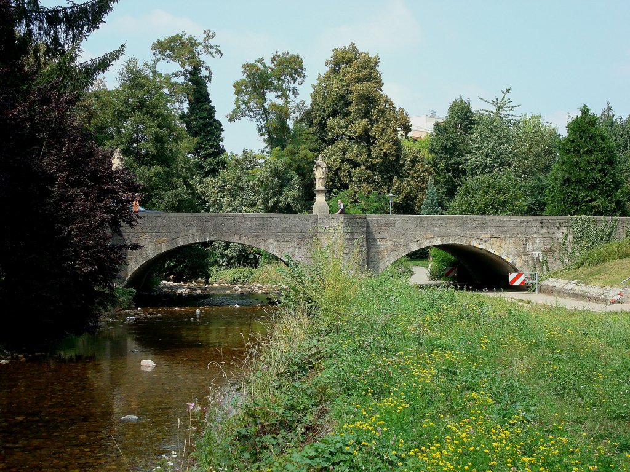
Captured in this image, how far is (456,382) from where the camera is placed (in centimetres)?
600

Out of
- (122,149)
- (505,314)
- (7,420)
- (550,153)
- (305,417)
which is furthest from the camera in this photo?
(550,153)

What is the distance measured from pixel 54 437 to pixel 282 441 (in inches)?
120

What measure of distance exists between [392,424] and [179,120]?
1224 inches

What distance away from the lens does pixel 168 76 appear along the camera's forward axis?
3588cm

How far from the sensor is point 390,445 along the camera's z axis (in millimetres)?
4715

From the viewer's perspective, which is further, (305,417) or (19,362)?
(19,362)

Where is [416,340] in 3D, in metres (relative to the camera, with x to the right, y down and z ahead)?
(1.29, 1.32, 7.88)

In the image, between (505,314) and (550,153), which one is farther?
(550,153)

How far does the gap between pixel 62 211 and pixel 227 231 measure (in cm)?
719

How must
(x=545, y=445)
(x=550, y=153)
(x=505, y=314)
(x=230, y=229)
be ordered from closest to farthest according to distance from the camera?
(x=545, y=445) < (x=505, y=314) < (x=230, y=229) < (x=550, y=153)

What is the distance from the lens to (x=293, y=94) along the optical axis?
114 feet

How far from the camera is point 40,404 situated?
326 inches

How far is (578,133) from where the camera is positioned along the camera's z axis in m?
23.6

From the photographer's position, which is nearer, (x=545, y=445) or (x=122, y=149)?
(x=545, y=445)

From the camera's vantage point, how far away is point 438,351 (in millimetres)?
7219

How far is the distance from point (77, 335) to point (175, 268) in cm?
1546

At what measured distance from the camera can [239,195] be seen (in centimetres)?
3191

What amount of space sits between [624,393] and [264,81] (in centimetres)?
3010

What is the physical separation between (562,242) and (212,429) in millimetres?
17380

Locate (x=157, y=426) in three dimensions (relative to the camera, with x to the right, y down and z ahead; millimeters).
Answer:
(-1879, 2277, 7418)

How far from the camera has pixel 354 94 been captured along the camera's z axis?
108 feet

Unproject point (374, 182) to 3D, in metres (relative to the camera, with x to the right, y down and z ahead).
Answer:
(3.17, -2.88, 33.16)
